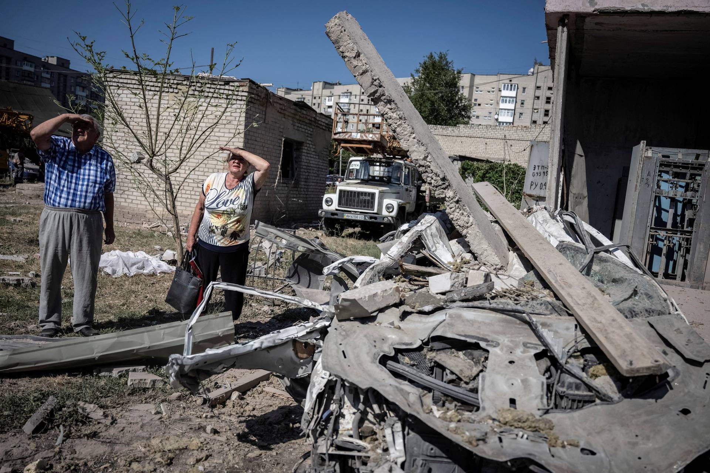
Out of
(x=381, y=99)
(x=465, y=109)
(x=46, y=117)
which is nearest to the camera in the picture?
(x=381, y=99)

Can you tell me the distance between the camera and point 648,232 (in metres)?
6.89

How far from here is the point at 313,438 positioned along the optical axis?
2.18m

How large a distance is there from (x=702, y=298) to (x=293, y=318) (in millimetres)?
5604

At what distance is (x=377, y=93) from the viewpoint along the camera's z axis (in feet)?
13.8

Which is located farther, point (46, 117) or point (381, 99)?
point (46, 117)

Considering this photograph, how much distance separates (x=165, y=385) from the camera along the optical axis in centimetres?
337

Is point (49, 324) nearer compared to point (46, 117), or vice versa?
point (49, 324)

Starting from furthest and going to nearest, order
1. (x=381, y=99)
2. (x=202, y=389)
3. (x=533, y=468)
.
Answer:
(x=381, y=99) > (x=202, y=389) > (x=533, y=468)

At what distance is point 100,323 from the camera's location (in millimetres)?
4402

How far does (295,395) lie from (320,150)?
38.9 feet

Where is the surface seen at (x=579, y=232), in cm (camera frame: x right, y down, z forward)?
(194, -4, 386)

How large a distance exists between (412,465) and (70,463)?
1869 millimetres

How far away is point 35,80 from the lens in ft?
194

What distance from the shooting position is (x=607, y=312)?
2.35 m

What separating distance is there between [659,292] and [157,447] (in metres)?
3.24

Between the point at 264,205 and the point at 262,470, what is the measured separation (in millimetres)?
9181

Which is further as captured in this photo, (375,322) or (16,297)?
(16,297)

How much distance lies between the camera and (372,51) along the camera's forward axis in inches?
168

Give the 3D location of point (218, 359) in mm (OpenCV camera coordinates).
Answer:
(-679, 614, 2223)

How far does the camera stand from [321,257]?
3936mm

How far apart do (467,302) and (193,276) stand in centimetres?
239

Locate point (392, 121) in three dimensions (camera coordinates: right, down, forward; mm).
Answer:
(364, -1108, 4281)
